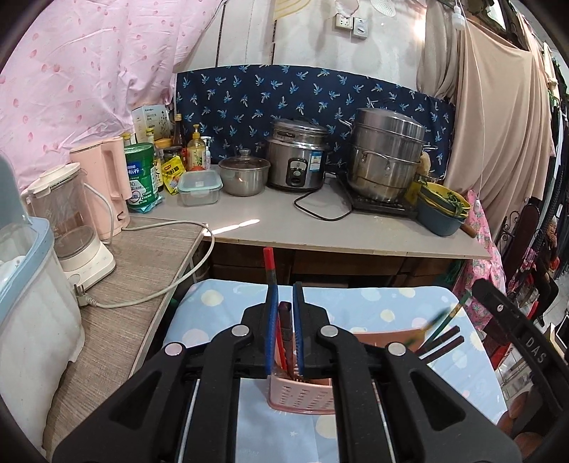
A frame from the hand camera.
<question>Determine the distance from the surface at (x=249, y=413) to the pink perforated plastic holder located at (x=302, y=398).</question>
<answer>10.6 centimetres.</answer>
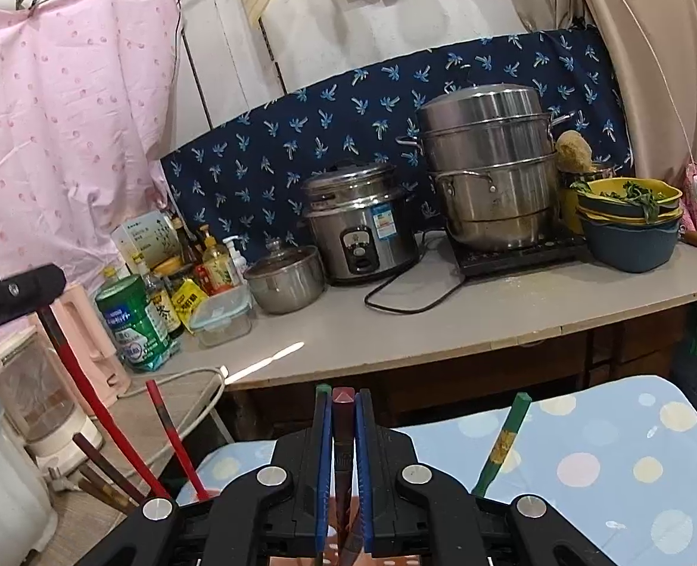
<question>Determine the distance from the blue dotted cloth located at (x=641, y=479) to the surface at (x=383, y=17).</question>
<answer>124.5 centimetres.</answer>
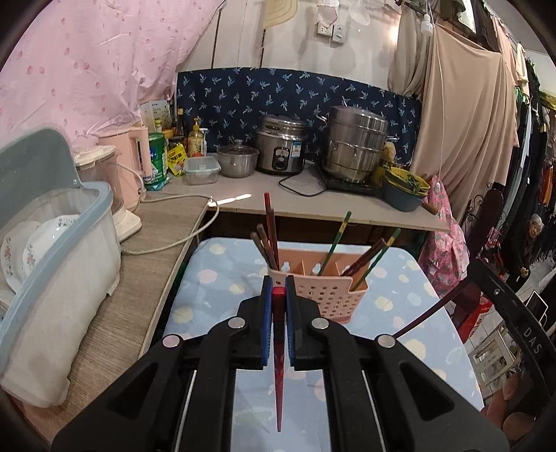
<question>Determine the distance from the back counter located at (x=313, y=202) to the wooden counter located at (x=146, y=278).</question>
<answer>61.2 centimetres.</answer>
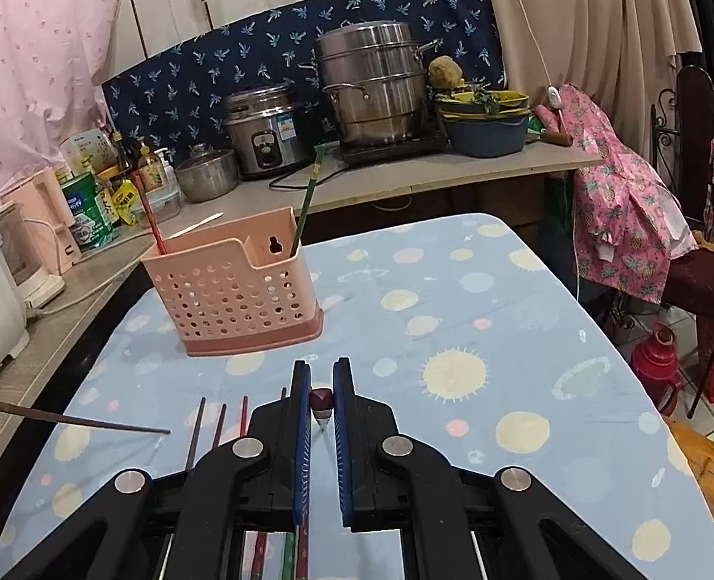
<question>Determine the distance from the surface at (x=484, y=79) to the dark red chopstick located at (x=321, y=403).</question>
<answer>124.9 centimetres.</answer>
